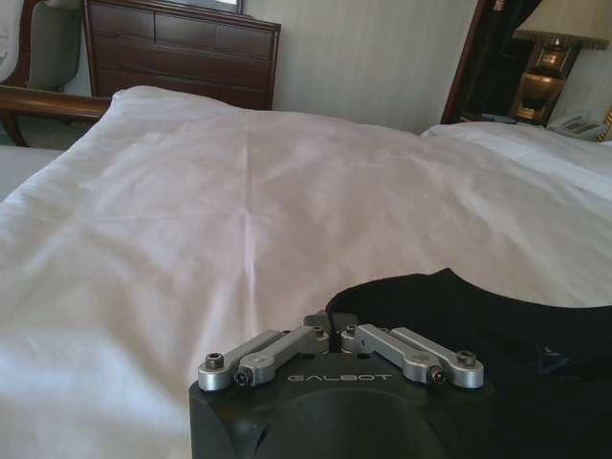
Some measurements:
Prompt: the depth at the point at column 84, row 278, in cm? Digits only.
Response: 32.6

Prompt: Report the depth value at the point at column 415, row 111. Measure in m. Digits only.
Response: 3.228

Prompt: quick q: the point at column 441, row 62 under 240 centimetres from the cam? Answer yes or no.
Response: no

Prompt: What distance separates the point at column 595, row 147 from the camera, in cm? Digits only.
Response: 114.3

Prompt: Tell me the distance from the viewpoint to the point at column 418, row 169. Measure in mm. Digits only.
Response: 798

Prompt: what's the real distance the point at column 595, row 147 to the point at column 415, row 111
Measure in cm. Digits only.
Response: 223.2

